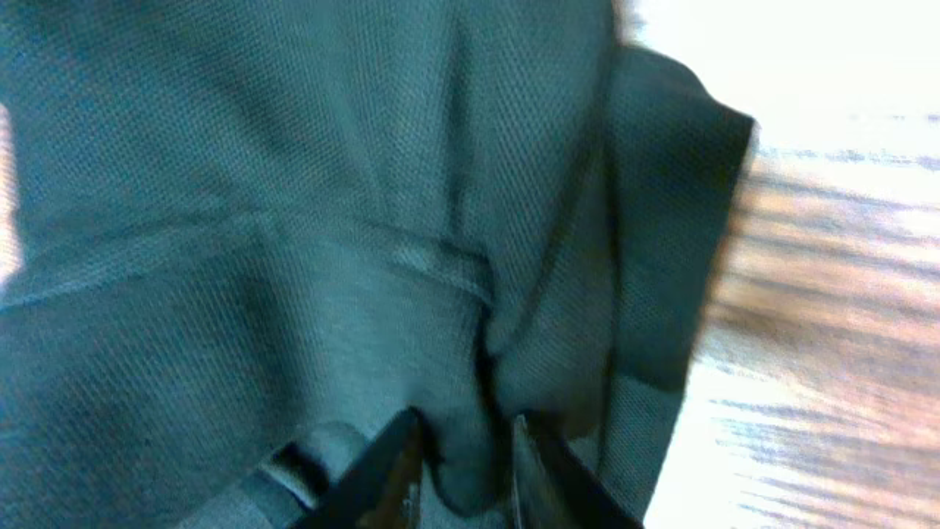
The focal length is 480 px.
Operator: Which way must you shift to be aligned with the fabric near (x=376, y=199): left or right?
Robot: left
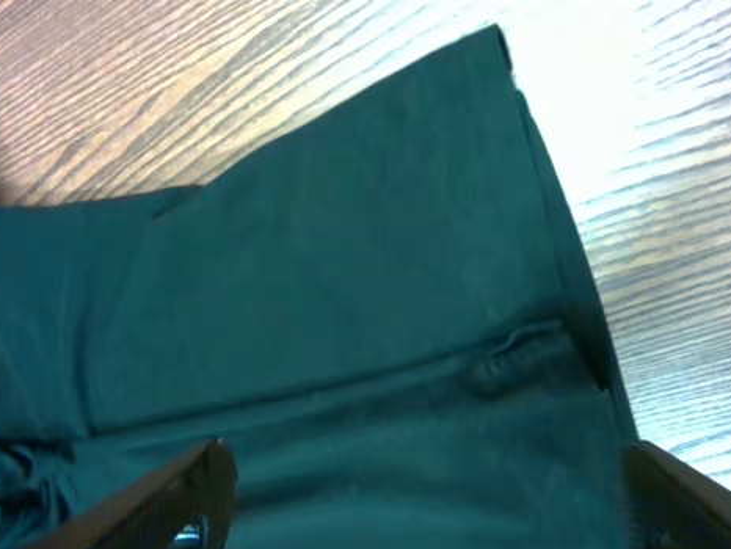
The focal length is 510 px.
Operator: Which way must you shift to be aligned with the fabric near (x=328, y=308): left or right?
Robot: left
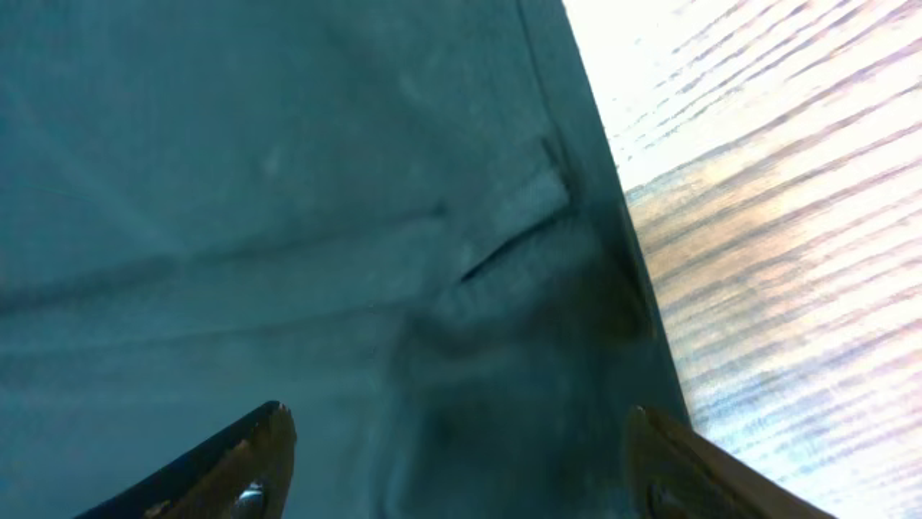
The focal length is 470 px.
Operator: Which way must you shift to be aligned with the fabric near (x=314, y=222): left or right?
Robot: left
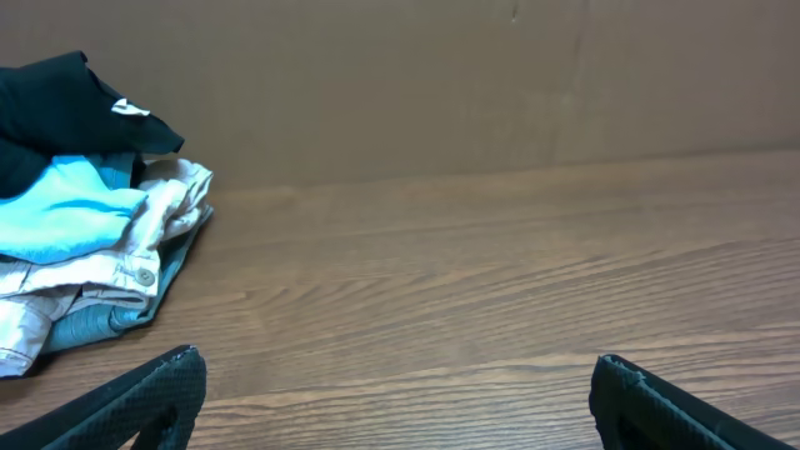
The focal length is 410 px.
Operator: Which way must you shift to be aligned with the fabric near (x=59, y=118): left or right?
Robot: left
